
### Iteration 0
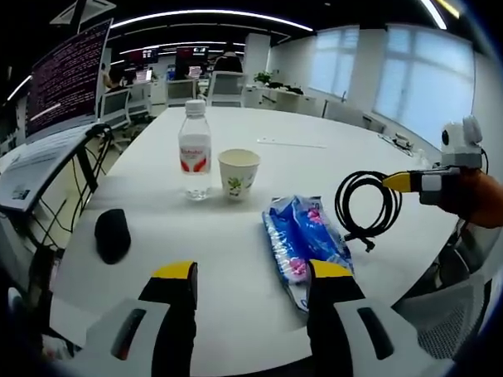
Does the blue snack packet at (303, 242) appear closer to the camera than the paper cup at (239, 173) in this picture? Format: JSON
{"result": true}

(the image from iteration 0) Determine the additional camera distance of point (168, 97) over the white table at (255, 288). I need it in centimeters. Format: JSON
{"result_cm": 185.9}


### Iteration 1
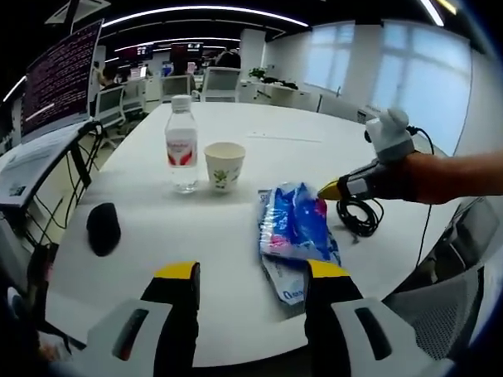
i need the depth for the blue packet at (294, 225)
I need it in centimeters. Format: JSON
{"result_cm": 23.8}

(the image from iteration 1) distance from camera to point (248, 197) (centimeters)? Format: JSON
{"result_cm": 33.6}


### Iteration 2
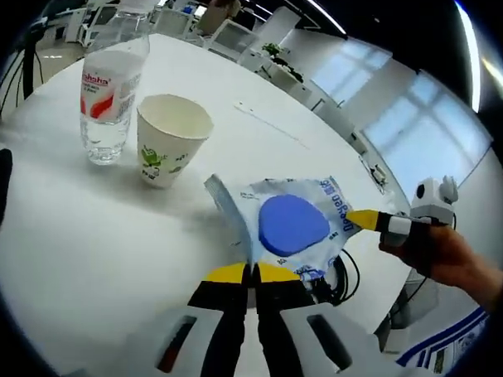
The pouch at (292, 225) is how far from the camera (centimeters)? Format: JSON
{"result_cm": 17.2}


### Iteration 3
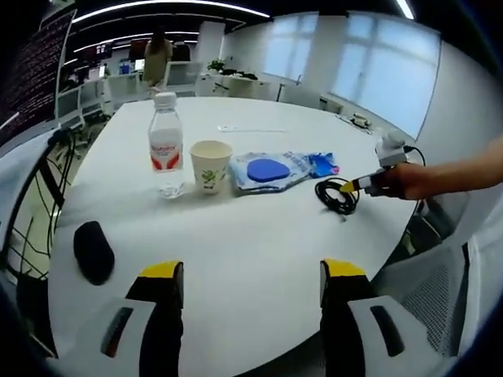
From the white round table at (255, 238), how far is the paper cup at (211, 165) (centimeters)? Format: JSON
{"result_cm": 13.4}

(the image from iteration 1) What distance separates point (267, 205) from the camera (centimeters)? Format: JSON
{"result_cm": 27.5}

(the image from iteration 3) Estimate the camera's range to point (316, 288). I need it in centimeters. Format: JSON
{"result_cm": 20.5}

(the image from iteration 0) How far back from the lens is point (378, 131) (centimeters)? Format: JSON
{"result_cm": 198.4}

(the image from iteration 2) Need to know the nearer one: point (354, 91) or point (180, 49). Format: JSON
{"result": "point (180, 49)"}

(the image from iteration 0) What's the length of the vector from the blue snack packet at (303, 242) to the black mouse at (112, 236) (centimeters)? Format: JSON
{"result_cm": 28.7}

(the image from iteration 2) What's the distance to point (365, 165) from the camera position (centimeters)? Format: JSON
{"result_cm": 132.2}

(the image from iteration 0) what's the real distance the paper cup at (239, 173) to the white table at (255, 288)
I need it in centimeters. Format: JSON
{"result_cm": 17.8}

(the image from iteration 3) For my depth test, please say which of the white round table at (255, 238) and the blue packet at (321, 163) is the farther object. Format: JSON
{"result": "blue packet"}

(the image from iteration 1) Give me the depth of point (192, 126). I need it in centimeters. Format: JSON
{"result_cm": 25.5}

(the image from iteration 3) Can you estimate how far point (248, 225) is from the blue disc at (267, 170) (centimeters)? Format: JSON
{"result_cm": 16.2}

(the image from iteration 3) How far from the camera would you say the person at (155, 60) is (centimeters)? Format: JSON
{"result_cm": 168.5}

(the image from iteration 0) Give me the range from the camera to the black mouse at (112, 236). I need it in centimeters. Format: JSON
{"result_cm": 19.8}

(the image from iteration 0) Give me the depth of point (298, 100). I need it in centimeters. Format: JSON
{"result_cm": 305.8}

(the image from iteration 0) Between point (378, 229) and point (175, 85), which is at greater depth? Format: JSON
{"result": "point (175, 85)"}

